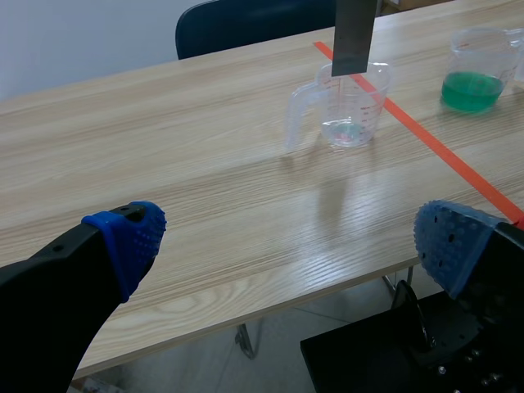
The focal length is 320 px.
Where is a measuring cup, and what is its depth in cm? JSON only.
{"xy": [350, 100], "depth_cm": 37.4}
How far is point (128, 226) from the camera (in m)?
0.092
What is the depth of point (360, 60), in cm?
38.2
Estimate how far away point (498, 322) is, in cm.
7.5
